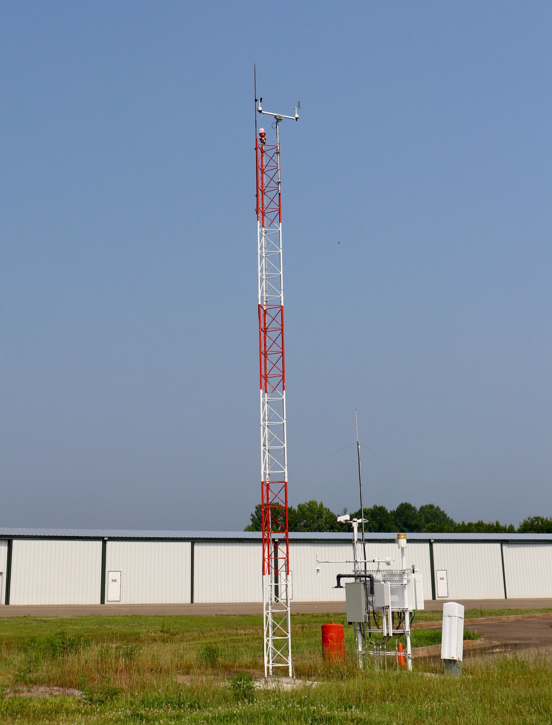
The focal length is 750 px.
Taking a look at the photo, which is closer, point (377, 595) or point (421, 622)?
point (377, 595)

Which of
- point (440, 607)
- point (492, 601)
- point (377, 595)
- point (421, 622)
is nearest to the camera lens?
point (377, 595)

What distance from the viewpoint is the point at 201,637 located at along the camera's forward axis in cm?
2536

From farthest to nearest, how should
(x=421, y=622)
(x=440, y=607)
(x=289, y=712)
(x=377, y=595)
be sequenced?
1. (x=440, y=607)
2. (x=421, y=622)
3. (x=377, y=595)
4. (x=289, y=712)

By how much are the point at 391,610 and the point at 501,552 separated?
37.9 meters

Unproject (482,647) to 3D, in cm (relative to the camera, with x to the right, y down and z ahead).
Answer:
(616, 850, 2233)

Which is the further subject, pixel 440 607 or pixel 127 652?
pixel 440 607

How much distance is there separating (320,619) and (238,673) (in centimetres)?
1552

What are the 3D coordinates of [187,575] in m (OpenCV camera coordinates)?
(-5.40, 13.02, 45.75)

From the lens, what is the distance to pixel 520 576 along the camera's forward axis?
2069 inches

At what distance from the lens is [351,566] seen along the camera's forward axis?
156 feet

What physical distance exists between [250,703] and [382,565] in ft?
127

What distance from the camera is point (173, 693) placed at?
45.6 feet

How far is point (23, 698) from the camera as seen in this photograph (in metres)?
14.0

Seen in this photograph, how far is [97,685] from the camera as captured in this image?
15461 mm

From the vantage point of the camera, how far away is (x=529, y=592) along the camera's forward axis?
172 feet

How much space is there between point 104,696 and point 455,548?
1639 inches

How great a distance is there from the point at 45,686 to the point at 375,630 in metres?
7.88

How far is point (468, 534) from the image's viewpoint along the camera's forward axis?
5306 cm

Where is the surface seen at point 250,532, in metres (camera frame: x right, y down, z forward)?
(-1.58, 10.67, 46.84)

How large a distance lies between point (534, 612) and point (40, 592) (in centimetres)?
2659

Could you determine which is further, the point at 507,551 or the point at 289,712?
the point at 507,551

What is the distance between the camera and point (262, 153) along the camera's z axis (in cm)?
2138
